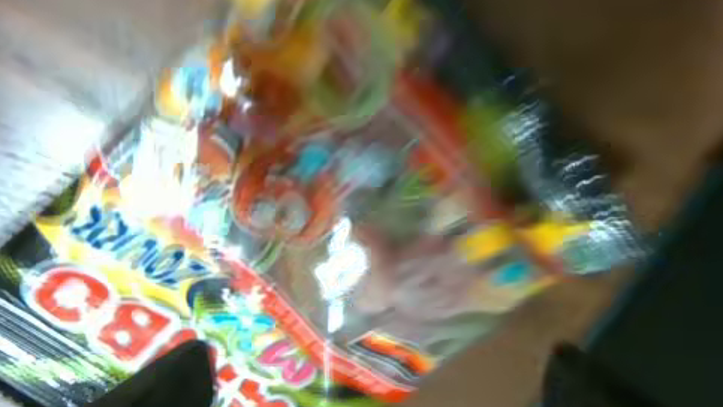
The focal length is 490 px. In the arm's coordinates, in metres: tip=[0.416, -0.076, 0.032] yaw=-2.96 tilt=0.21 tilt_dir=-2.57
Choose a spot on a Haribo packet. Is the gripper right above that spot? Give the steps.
Haribo packet: at (342, 222)
Where the gripper would land: (348, 284)
Gap right in the picture: about -0.002 m
Gap up in the picture: about 0.018 m
Picture right, in the arm's axes = (cos(yaw), sin(yaw)) = (cos(-2.96), sin(-2.96)) = (-0.984, -0.181)
Picture up, in the arm's axes = (-sin(yaw), cos(yaw)) = (0.181, -0.984)
Move = gap right * picture right + gap up * picture up = -0.002 * (-0.984, -0.181) + 0.018 * (0.181, -0.984) = (0.005, -0.017) m
Target = tip + move = (0.416, -0.076) + (0.005, -0.017) = (0.421, -0.093) m
Distance to move = sqrt(0.005^2 + (-0.017)^2) = 0.018 m
Lined up (within 0.02 m)? 0.018 < 0.02, so yes
